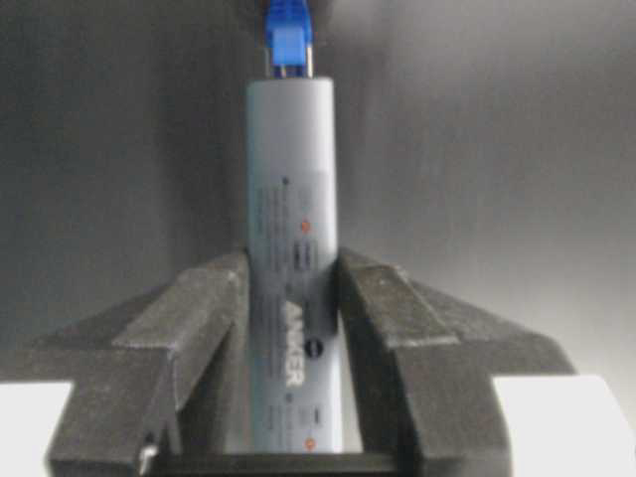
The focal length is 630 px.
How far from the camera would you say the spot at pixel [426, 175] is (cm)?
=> Roughly 20.9 cm.
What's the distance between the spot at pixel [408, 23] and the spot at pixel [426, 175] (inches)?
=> It's about 1.9 in.
